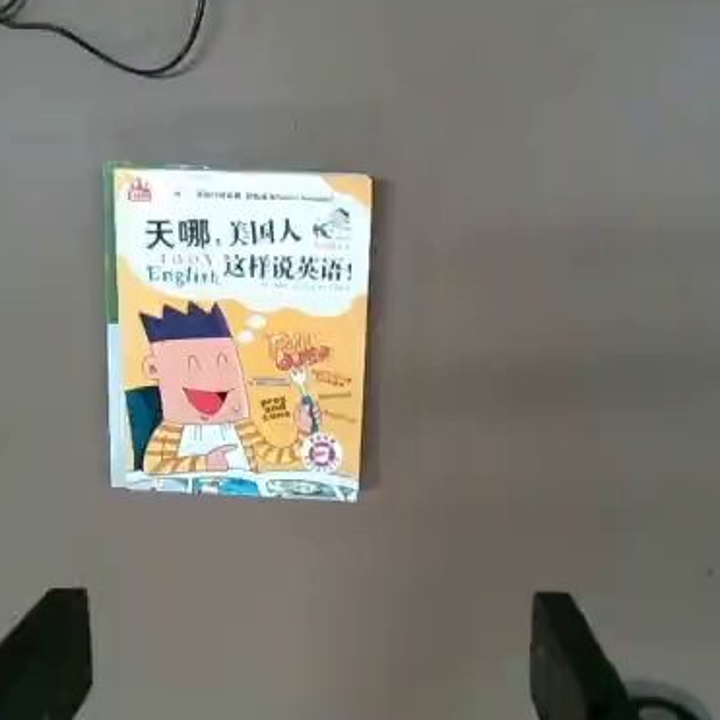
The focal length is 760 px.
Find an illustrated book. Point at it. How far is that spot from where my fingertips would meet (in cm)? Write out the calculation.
Where the fingertips would meet: at (314, 602), depth ≈ 15.6 cm
Illustrated book: at (241, 348), depth ≈ 53.6 cm
Forward = object depth - fingertip depth = 53.6 - 15.6 = 38.0 cm
Right of the fingertips ≈ -7.2 cm
Down from the fingertips ≈ -5.8 cm
Distance = √(forward² + right² + down²) = √(38.0² + (-7.2)² + (-5.8)²) = 39.1 cm
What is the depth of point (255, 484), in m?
0.562
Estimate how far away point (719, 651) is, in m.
0.622
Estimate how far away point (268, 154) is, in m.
0.530
